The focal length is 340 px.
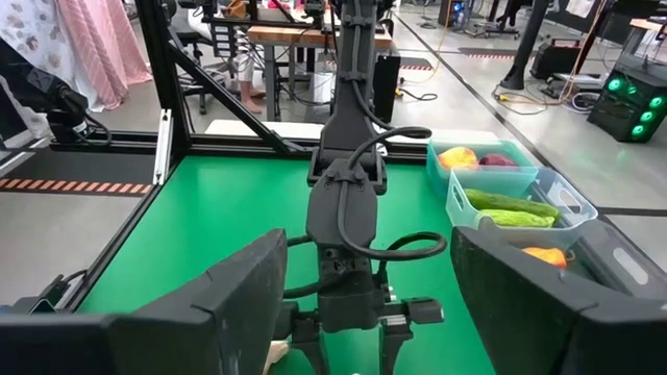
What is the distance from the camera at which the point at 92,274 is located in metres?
0.48

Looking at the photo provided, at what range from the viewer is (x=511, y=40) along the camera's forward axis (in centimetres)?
537.4

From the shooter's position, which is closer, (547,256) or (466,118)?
(547,256)

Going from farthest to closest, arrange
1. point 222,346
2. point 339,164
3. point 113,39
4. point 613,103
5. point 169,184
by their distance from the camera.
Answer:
1. point 113,39
2. point 613,103
3. point 169,184
4. point 339,164
5. point 222,346

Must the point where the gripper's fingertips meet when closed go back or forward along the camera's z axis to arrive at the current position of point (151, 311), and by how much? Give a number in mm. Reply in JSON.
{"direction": "back", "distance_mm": 51}

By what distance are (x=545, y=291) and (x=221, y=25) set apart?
239.8cm

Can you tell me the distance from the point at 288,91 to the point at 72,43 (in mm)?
1913

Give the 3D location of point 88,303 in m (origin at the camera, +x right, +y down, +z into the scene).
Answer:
(-0.322, 0.154, 0.439)

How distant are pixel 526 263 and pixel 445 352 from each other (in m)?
0.39

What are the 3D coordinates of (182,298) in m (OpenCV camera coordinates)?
(-0.028, 0.021, 0.063)

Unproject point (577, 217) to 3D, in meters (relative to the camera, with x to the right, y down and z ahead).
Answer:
(0.394, 0.049, 0.539)

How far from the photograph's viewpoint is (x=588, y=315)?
0.06 meters

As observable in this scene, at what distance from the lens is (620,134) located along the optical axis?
2893mm

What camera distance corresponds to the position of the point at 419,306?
330mm

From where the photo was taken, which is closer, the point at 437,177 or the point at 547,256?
the point at 547,256

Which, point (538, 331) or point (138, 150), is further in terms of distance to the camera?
point (138, 150)

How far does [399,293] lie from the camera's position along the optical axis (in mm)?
475

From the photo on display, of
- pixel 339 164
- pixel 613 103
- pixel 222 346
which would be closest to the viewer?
pixel 222 346

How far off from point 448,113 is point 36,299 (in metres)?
3.26

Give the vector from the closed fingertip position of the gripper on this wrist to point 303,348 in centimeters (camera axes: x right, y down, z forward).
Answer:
(-3.9, 13.6, 21.2)

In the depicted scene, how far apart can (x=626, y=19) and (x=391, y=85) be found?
8.003 feet

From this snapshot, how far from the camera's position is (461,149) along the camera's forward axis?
67.3 cm

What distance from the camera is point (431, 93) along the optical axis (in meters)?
3.59

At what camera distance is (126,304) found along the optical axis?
44.0 cm

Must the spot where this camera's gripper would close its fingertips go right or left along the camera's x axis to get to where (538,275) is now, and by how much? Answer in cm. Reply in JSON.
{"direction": "right", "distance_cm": 3.2}

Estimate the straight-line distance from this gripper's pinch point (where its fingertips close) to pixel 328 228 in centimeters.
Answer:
16.9

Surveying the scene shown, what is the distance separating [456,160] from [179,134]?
0.59m
